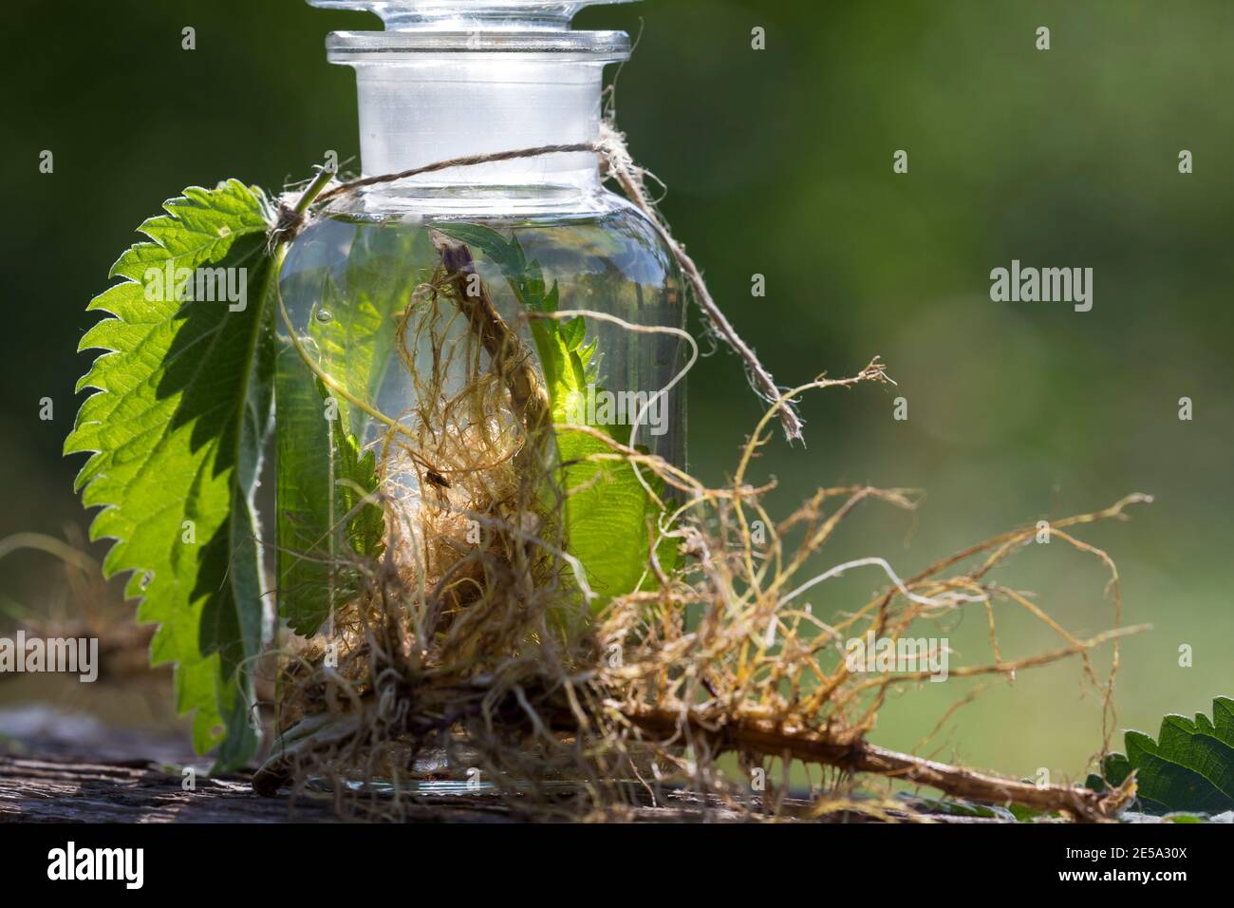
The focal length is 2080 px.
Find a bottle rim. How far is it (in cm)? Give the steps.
Position in the image: (479, 45)
Edges: (326, 45), (629, 45)
Apparent span = 629 - 326 = 303 px
Physical span ≈ 5.3 cm
Distance from the camera = focal length * physical span / apparent span = 2080 * 5.3 / 303 = 36.4 cm
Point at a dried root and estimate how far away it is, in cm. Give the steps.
Position in the image: (637, 657)
Edges: (365, 583), (1112, 701)
Apparent span = sqrt((1112 - 365)^2 + (701 - 583)^2) = 756 px
Physical span ≈ 12.2 cm
Distance from the camera = focal length * physical span / apparent span = 2080 * 12.2 / 756 = 33.6 cm
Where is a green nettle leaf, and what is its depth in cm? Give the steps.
Position in the image: (188, 443)
Edges: (183, 196), (197, 748)
Apparent span = sqrt((197 - 183)^2 + (748 - 196)^2) = 552 px
Physical span ≈ 10.3 cm
Distance from the camera = focal length * physical span / apparent span = 2080 * 10.3 / 552 = 38.8 cm
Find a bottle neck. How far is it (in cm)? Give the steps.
Position in the image: (479, 122)
Edges: (361, 119), (597, 123)
Apparent span = sqrt((597 - 361)^2 + (123 - 119)^2) = 236 px
Physical span ≈ 4.2 cm
Distance from the camera = focal length * physical span / apparent span = 2080 * 4.2 / 236 = 37.0 cm
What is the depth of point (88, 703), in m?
0.507
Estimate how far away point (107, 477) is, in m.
0.390
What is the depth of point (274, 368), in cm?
38.8
